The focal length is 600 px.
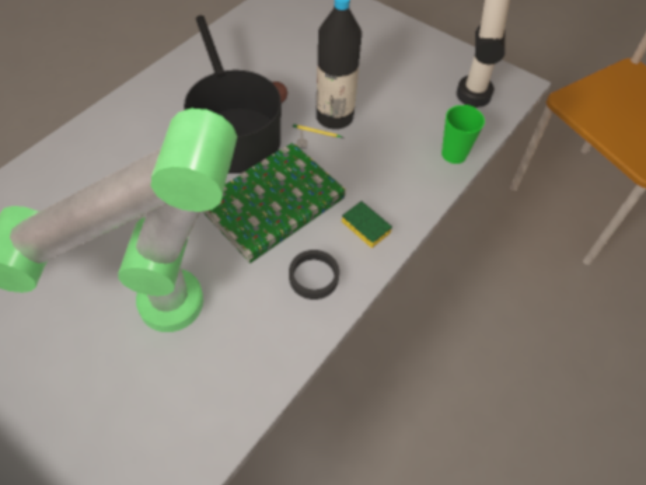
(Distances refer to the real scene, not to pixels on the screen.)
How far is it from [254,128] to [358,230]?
14.21 inches

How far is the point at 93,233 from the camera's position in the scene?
2.667 feet

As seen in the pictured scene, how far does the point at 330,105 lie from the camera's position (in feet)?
4.24

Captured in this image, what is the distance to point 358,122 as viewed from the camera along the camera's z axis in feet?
4.48

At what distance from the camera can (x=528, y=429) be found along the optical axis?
71.62 inches

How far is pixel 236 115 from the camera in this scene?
4.463 ft

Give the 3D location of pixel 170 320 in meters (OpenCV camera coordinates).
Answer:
(-0.263, 0.132, 1.046)

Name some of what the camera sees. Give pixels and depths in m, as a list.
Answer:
- book (273, 201): 1.197 m
- cup (460, 140): 1.232 m
- pot (240, 107): 1.369 m

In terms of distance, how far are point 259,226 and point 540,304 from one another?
1.25 metres

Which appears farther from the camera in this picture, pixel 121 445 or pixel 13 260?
pixel 121 445

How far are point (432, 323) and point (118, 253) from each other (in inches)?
45.26

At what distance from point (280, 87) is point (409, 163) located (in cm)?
33.8

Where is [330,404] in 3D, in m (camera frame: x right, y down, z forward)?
(0.020, 0.480, 1.840)

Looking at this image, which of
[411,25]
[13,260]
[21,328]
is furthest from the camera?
[411,25]

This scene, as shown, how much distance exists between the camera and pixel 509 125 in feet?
4.51

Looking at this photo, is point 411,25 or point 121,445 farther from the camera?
point 411,25

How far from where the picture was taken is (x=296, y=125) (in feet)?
4.41

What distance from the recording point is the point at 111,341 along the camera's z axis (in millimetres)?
1059
